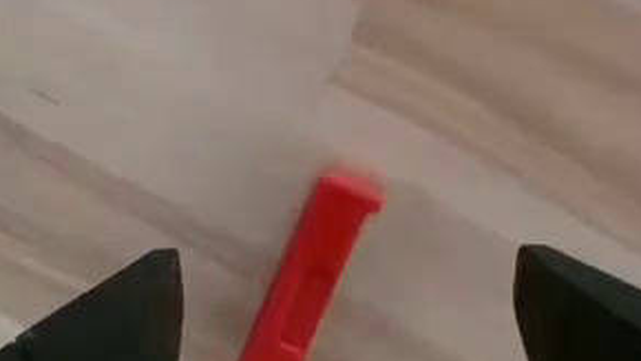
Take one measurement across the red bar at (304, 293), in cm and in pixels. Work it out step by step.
Real size ≈ 1.4 cm
Opposite edges: (272, 279), (329, 304)
Size in the image = √((329 − 272)² + (304 − 279)²) = 62 px
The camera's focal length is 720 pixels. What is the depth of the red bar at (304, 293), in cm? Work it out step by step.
Depth = focal length × real size ÷ size in the image = 720 × 1.4 ÷ 62 = 16.3 cm
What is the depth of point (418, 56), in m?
0.192
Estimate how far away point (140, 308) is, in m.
0.083
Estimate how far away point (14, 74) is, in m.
0.205
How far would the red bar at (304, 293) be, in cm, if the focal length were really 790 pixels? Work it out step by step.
Depth = focal length × real size ÷ size in the image = 790 × 1.4 ÷ 62 = 17.8 cm
